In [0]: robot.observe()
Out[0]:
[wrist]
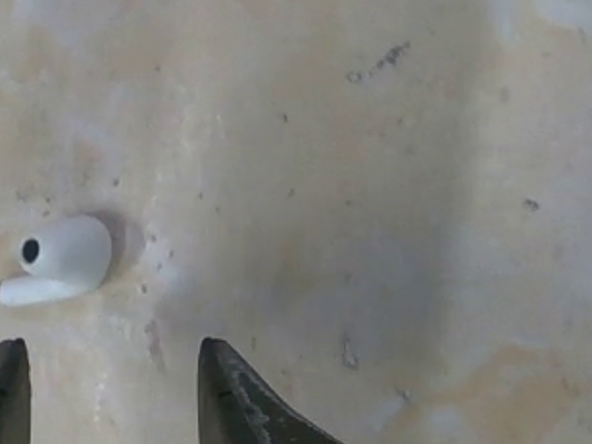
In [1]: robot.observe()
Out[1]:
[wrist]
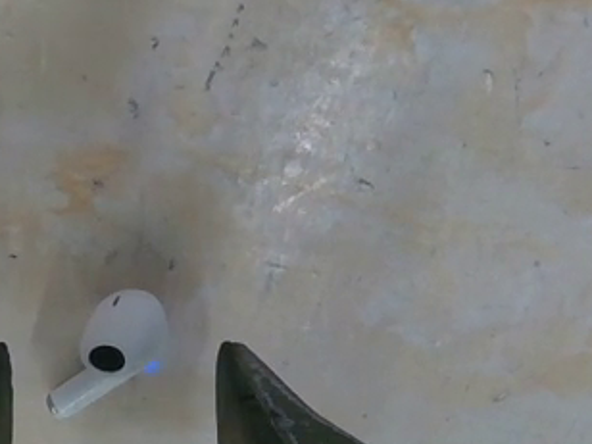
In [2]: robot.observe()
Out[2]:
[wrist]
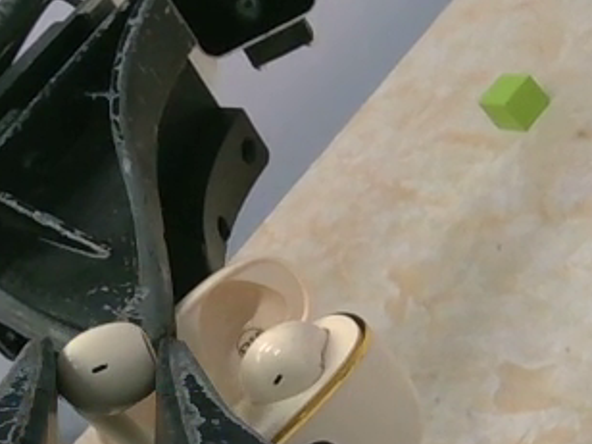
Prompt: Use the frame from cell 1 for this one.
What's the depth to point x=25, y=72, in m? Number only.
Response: 0.139

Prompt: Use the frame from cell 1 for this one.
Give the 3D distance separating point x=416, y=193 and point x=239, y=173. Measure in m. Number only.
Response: 0.034

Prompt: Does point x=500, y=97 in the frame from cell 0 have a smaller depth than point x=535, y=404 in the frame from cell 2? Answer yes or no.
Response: yes

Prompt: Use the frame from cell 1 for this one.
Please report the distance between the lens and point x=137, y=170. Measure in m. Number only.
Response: 0.149

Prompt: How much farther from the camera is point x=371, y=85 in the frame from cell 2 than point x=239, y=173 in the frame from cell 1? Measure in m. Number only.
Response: 0.631

